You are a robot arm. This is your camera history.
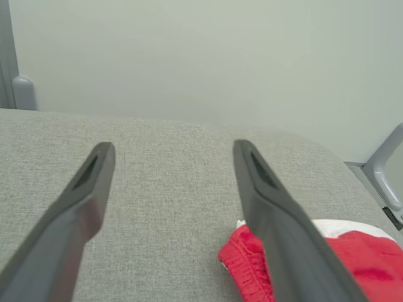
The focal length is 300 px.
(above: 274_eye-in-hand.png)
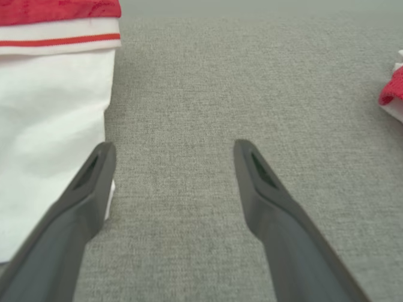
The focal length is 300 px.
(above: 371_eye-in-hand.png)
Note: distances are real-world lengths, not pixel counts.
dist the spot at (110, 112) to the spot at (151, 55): 7 cm
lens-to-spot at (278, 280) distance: 8 cm
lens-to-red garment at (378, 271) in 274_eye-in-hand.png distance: 24 cm
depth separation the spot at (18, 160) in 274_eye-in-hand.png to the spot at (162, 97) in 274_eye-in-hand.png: 40 cm
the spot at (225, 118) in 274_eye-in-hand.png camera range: 74 cm
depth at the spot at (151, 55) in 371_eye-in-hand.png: 23 cm
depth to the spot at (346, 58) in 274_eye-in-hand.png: 68 cm
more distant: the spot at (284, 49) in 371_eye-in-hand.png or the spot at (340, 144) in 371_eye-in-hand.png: The spot at (284, 49) in 371_eye-in-hand.png
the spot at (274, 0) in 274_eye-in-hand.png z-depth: 55 cm
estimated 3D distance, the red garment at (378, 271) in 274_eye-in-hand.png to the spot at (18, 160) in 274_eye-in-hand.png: 31 cm
